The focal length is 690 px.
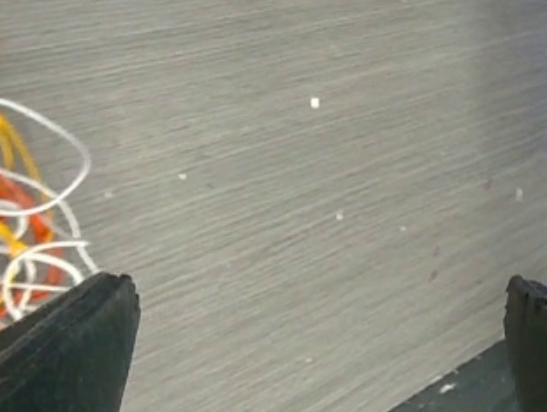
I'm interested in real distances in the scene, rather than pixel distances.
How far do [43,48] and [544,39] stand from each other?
327mm

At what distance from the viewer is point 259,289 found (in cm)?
34.3

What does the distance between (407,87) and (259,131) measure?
10.0cm

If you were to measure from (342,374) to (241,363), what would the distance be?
68 mm

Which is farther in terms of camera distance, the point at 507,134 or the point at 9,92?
the point at 507,134

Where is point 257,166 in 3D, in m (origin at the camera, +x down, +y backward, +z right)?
(-0.019, -0.332, -0.007)

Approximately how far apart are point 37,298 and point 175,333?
7.0 cm

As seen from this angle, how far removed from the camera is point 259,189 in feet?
1.098

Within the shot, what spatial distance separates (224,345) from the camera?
33.6 cm

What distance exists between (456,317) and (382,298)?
7.0 cm

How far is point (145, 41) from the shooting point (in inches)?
11.52

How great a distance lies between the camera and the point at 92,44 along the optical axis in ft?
0.919

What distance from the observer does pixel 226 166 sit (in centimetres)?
32.3

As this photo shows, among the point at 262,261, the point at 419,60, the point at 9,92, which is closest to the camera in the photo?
the point at 9,92

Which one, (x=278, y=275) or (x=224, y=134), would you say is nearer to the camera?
(x=224, y=134)

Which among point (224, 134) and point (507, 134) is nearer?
point (224, 134)

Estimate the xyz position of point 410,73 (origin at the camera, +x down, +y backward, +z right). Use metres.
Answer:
(-0.074, -0.382, 0.077)

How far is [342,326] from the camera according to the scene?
37.7cm

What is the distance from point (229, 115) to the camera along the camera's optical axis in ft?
1.049

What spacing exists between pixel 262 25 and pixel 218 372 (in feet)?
0.544

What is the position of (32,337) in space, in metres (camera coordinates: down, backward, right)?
(0.020, -0.108, -0.036)

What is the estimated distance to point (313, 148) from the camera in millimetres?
350

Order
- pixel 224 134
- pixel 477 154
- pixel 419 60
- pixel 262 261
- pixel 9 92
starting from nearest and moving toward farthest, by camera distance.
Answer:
pixel 9 92, pixel 224 134, pixel 262 261, pixel 419 60, pixel 477 154
